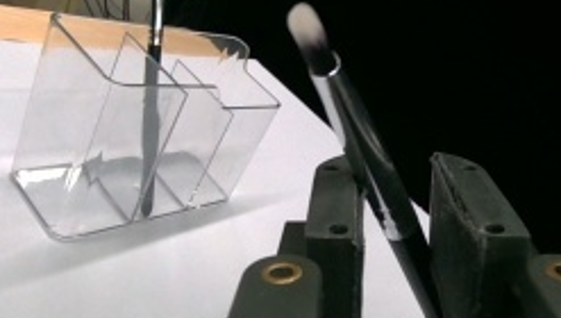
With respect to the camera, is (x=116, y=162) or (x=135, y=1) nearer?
(x=116, y=162)

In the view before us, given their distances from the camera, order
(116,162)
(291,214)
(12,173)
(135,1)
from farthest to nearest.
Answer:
(135,1) → (291,214) → (12,173) → (116,162)

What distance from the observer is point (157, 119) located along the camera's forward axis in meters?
0.259

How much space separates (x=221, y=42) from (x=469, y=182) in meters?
0.272

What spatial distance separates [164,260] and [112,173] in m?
0.061

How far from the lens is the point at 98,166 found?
257 mm

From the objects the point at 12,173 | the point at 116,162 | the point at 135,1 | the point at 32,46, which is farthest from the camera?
the point at 135,1

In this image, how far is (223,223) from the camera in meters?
0.344

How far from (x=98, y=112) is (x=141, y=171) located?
0.053m

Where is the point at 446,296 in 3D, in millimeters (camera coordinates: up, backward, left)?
(-26, -88, -31)

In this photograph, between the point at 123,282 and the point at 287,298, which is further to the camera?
the point at 123,282

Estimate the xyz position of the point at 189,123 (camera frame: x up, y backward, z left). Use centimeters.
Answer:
(1.9, -27.7, 4.8)

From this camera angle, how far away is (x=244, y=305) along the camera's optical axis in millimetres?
63

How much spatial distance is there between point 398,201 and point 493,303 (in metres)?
0.026

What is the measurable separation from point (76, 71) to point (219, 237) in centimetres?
13.9

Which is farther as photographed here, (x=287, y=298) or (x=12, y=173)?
(x=12, y=173)

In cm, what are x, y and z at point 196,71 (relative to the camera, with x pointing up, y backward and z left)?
(5.8, -34.1, 5.5)

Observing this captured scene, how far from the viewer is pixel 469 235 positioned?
7.5cm

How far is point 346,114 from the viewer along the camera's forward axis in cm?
8.8

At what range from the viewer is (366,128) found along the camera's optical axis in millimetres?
89

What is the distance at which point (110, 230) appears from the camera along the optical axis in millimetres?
295

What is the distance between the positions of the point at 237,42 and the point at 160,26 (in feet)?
0.211

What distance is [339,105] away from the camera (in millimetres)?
87
